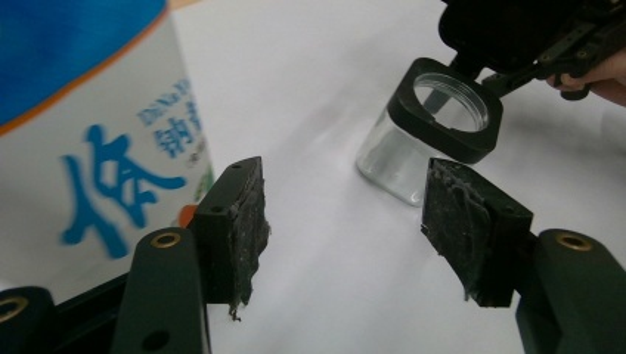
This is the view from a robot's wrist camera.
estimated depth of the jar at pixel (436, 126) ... 7.9 in
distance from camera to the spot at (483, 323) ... 8.8 in
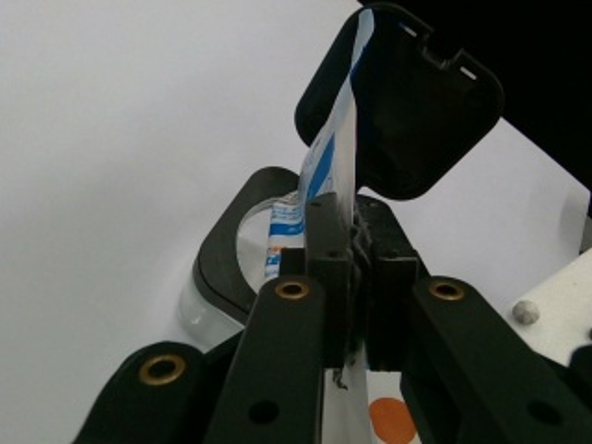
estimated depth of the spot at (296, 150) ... 12.5 in
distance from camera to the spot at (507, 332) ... 2.5 in
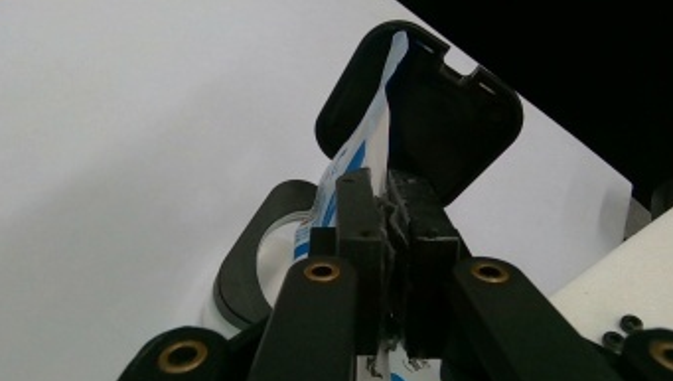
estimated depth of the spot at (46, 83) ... 10.7 in
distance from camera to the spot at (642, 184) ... 20.8 in
